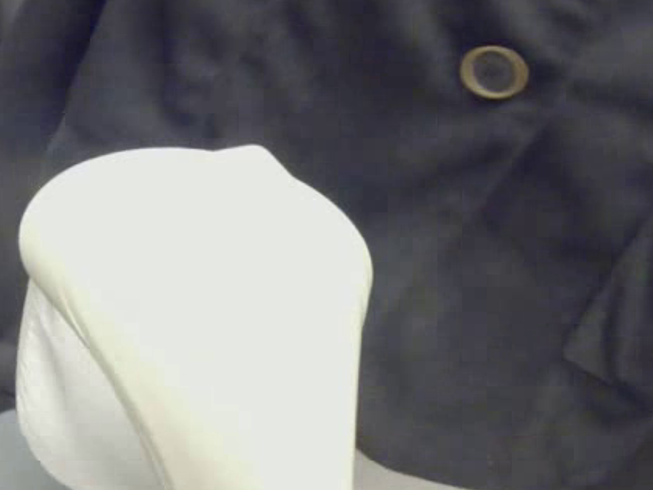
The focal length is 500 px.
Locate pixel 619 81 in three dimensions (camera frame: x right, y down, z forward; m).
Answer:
(0.112, -0.077, 0.156)

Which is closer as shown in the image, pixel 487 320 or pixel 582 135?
pixel 582 135

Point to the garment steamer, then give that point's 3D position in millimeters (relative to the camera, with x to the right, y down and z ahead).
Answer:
[219, 386], at (-23, 35, 103)

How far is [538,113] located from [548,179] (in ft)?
0.094

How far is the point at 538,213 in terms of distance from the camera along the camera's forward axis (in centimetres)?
18.1

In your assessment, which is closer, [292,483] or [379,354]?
[292,483]

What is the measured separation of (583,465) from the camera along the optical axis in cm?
22.3

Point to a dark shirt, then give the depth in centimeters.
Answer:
(357, 154), 18.4 centimeters

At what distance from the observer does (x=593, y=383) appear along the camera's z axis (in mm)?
206

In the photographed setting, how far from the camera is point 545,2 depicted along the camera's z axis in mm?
150

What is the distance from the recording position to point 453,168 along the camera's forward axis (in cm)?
17.9

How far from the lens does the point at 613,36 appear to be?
15.1 cm

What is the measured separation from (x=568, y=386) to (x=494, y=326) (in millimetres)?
57

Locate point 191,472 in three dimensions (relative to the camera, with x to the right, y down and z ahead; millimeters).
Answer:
(-29, 56, 96)

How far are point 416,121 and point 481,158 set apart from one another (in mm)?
28

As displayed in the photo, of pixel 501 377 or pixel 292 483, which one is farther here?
pixel 501 377

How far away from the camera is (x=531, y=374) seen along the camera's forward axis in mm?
207

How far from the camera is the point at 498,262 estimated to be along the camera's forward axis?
19.1cm

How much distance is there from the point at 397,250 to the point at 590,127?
9.5 cm
